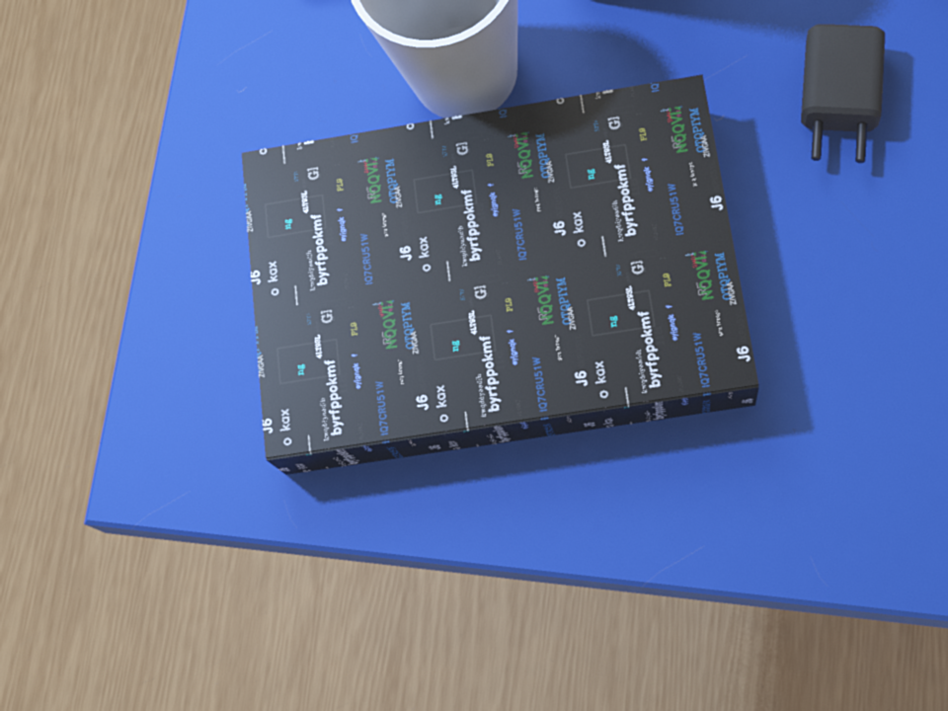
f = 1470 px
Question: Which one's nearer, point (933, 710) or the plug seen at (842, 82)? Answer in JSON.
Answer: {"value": "plug seen at (842, 82)"}

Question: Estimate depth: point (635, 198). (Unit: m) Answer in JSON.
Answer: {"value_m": 0.629}

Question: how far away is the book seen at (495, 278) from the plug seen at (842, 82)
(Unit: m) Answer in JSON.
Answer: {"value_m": 0.176}

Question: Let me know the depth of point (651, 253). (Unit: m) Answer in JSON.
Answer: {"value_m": 0.622}

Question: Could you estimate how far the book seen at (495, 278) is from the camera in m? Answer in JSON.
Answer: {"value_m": 0.628}

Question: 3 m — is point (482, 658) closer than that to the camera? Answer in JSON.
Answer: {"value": true}

